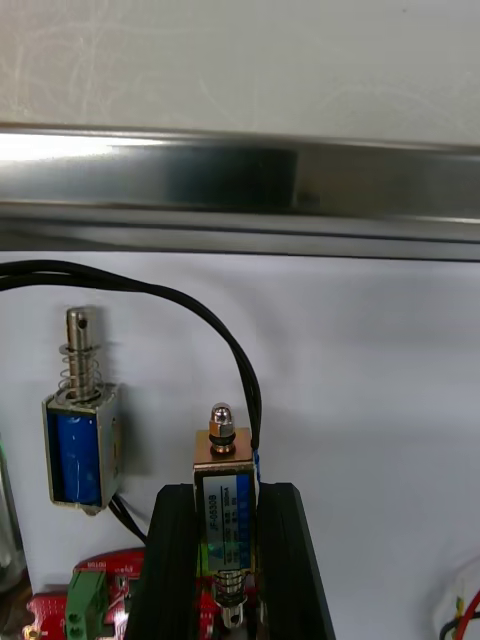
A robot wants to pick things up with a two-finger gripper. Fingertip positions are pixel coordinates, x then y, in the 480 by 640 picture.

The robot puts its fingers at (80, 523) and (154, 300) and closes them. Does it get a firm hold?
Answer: Yes

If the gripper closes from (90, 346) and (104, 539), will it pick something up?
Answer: No

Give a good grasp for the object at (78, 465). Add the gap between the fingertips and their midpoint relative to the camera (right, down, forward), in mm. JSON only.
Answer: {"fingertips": [[16, 404], [160, 408]], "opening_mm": 38, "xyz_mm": [-38, 25, 104]}

